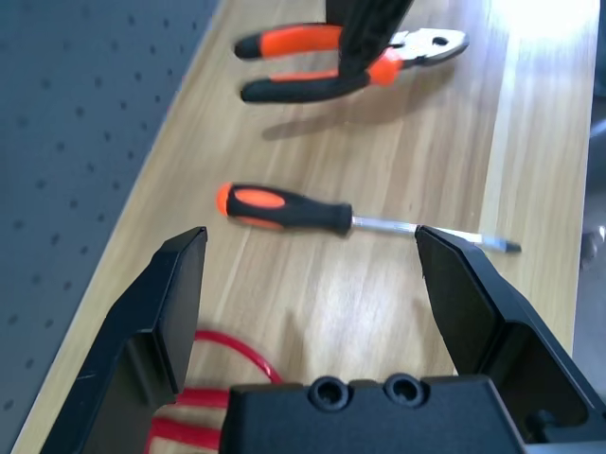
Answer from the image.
1. How far is the point at (288, 123) from me, looking through this camera?
28.0cm
2. What's the distance to the point at (497, 241) from the camera position?
21.3cm
3. Relative to the camera, is the point at (157, 267) nearer than the point at (446, 362)?
yes
